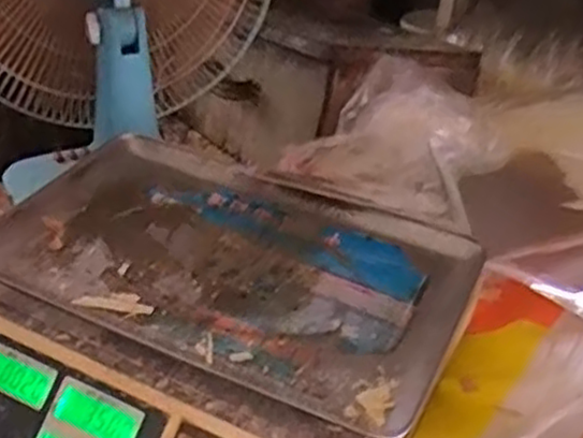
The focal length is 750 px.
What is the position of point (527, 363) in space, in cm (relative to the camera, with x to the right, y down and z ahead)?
(19.1, 11.8, 62.6)

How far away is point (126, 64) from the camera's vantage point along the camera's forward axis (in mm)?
782

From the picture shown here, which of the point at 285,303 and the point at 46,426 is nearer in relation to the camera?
the point at 46,426

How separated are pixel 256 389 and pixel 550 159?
50.6 cm

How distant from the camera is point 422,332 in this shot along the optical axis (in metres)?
0.512

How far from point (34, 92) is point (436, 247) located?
2.826 ft

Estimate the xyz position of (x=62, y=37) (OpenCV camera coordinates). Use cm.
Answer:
(-37.2, -29.4, 123.1)

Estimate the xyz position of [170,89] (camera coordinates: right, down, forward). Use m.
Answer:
(-0.142, -0.148, 0.883)

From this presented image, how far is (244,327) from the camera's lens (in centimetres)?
50.0

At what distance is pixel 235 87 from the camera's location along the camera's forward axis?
3.428 ft

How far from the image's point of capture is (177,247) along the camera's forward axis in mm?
570

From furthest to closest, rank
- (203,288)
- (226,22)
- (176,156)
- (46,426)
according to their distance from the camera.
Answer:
(226,22)
(176,156)
(203,288)
(46,426)

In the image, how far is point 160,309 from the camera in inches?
19.93

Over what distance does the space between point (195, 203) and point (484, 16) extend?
0.688 metres

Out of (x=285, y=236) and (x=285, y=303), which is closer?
(x=285, y=303)

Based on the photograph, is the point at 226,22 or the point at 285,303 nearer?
the point at 285,303

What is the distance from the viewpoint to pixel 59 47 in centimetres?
124.0

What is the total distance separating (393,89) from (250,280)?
0.406 metres

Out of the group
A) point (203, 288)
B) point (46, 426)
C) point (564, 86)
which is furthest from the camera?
point (564, 86)

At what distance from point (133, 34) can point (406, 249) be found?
37.0 cm

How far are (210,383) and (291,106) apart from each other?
57.9cm

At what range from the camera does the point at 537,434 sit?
492 mm

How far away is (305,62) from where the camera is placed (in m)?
0.990
